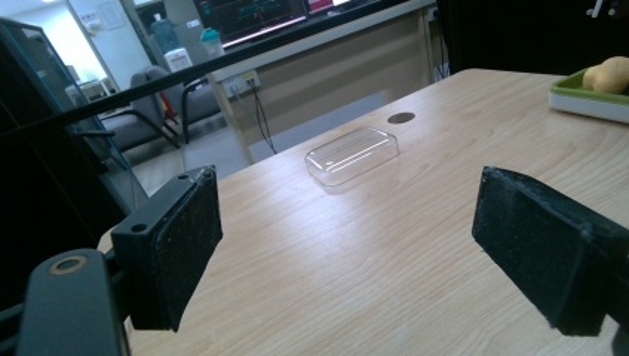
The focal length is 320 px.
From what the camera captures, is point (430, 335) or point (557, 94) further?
point (557, 94)

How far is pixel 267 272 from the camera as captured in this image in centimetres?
35.9

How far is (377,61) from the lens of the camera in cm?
140.3

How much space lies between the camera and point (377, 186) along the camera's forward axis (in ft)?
1.43

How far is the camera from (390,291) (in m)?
0.29

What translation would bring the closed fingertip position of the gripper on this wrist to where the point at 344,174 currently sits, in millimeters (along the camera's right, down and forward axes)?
(36, -8, 375)

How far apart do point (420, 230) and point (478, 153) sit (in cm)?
16.5

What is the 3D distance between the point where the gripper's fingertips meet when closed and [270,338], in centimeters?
22.9

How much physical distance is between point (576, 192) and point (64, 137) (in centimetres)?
126.4

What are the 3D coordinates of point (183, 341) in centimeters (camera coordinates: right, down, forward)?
(-12.8, 15.9, 31.0)

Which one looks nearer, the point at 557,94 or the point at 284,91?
the point at 557,94

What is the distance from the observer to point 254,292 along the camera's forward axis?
0.34 meters

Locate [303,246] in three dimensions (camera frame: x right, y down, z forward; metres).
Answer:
(-0.013, 0.081, 0.378)

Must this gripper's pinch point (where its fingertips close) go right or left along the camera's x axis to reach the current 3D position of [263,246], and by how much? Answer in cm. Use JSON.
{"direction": "left", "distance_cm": 7.4}

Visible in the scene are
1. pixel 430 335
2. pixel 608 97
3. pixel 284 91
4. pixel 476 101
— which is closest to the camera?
pixel 430 335

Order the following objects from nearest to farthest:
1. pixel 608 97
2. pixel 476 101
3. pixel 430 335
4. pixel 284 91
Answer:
pixel 430 335 < pixel 608 97 < pixel 476 101 < pixel 284 91

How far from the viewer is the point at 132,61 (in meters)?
3.63

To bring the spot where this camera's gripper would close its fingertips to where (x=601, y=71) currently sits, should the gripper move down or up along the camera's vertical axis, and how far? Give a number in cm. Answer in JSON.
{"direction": "up", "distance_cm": 13.6}

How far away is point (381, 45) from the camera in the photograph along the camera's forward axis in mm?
1376

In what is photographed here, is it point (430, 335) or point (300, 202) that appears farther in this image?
point (300, 202)

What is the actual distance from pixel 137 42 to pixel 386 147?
13.208 feet

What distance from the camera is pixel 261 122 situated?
1337 millimetres

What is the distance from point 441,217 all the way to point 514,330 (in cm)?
13.8

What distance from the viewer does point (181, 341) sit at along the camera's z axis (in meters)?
0.31

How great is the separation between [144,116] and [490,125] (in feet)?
9.61

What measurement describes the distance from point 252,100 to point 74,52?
11.566 feet

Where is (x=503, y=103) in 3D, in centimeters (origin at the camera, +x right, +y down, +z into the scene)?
(31.4, -12.5, 53.2)
